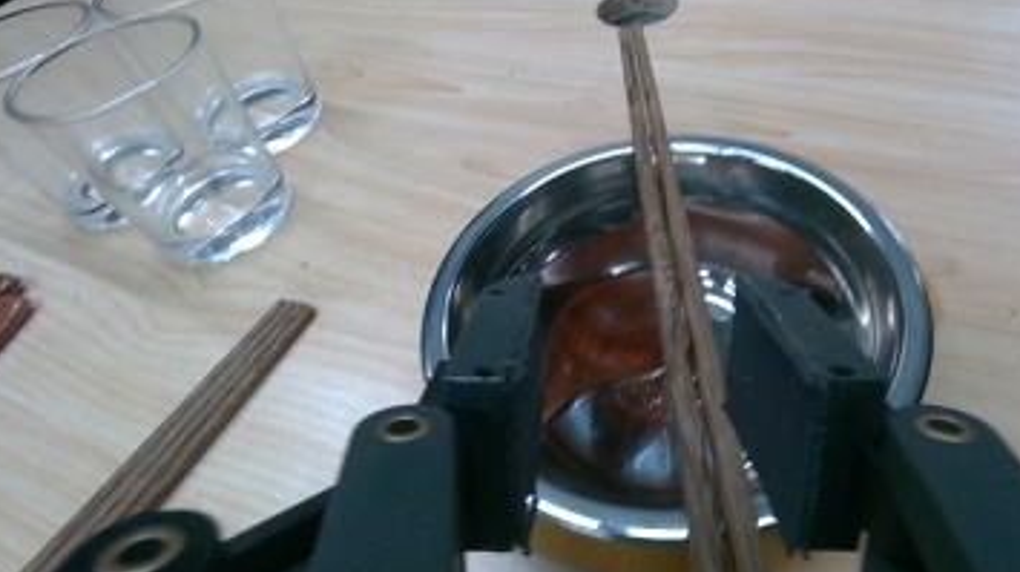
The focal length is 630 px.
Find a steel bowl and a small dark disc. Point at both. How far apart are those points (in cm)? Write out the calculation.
Steel bowl: pixel (840, 228), depth ≈ 18.6 cm
Small dark disc: pixel (639, 4), depth ≈ 37.7 cm
Gap across the image ≈ 15.9 cm
Depth gap = 37.7 - 18.6 = 19.1 cm
Distance = sqrt(gap across the image^2 + depth gap^2) = sqrt(15.9^2 + 19.1^2) = 24.9 cm
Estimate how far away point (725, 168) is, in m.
0.207
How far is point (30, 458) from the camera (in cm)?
22.9
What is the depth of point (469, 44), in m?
0.374
